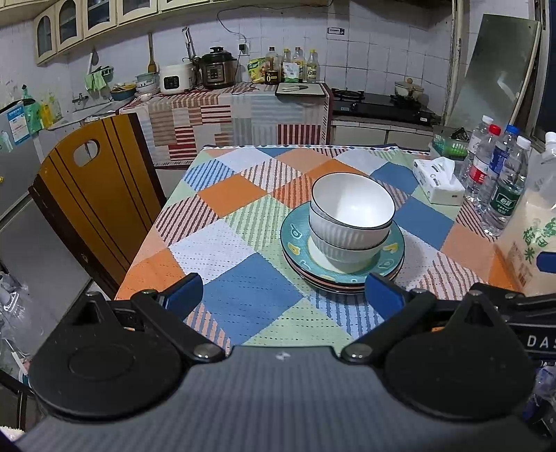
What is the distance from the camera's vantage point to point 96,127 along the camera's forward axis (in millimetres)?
529

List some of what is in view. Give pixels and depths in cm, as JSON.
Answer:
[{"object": "wooden chair", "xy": [94, 198], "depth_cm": 53.1}]

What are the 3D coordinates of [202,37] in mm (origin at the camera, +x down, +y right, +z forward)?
(-1255, -556, 1461)

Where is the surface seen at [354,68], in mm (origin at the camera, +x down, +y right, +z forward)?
(-1043, 524, 1591)

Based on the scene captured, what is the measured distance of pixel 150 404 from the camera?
3.9 centimetres

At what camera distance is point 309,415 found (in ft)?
0.132

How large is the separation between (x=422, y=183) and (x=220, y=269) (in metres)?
0.514

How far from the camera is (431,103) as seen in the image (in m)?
1.538

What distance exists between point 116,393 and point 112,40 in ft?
7.772

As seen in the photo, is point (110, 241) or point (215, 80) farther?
point (215, 80)

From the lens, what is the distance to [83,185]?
1.628 feet

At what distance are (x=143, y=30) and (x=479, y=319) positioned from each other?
222.9 cm

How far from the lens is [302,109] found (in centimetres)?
138.7

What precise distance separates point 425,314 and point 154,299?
0.327 feet

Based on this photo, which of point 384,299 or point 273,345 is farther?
point 273,345

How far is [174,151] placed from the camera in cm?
156.5

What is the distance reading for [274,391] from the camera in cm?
4.7

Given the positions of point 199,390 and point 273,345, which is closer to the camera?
point 199,390
